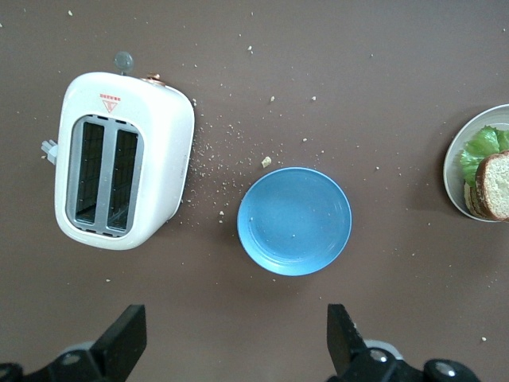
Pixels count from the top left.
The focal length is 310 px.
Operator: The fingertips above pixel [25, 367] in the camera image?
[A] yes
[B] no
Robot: A
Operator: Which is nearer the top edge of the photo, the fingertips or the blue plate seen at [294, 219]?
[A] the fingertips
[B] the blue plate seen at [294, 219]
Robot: B
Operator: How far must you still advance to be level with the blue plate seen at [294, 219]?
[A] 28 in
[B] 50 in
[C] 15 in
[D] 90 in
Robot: C
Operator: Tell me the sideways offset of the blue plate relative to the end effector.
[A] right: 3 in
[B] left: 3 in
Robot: A
